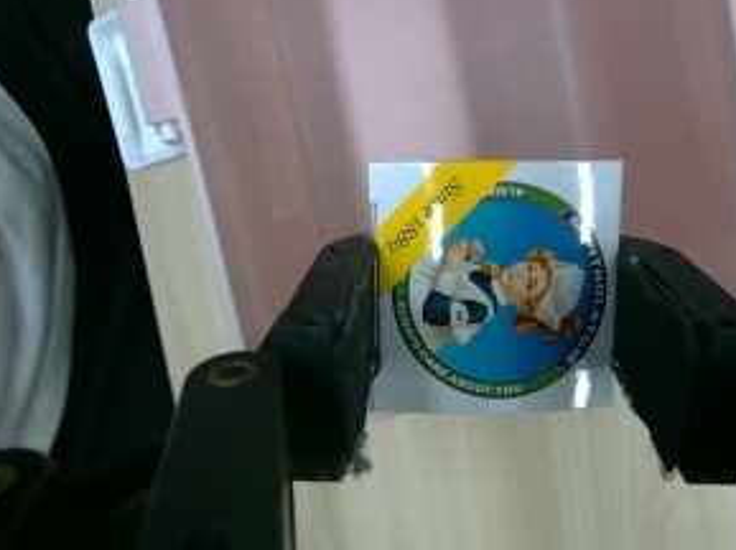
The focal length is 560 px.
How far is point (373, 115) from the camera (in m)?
0.27
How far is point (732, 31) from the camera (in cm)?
16.6
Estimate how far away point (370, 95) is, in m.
0.27
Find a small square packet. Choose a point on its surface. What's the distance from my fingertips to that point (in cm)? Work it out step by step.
Where the fingertips would meet: at (488, 276), depth ≈ 11.2 cm
Small square packet: at (495, 230), depth ≈ 9.7 cm
Ahead = object depth − fingertip depth = 9.7 − 11.2 = -1.5 cm
Right of the fingertips ≈ 0.0 cm
Down from the fingertips ≈ -0.9 cm
Straight-line distance = √(ahead² + right² + down²) = √((-1.5)² + 0.0² + (-0.9)²) = 1.7 cm
